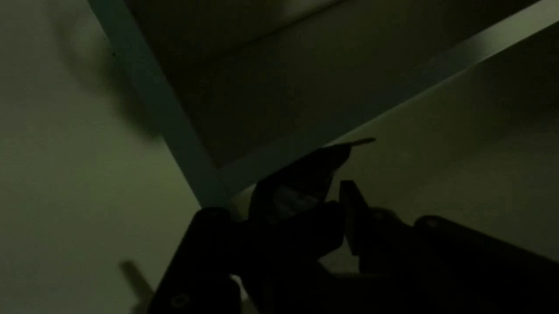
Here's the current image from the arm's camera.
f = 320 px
proximity winner point (119, 22) vs point (97, 84):
Point (119, 22).
greater camera distance (point (163, 112), point (148, 228)):
Point (148, 228).
estimated 3D distance, point (499, 138) to point (119, 22):
67.2 centimetres.
Euclidean distance point (148, 228) to point (163, 112):
44.7 centimetres.
point (97, 84) / point (50, 288) distance:
32.6 centimetres.
point (155, 94) observed depth:
13.9 centimetres.
farther item, point (499, 138) vs point (50, 288):
Point (499, 138).
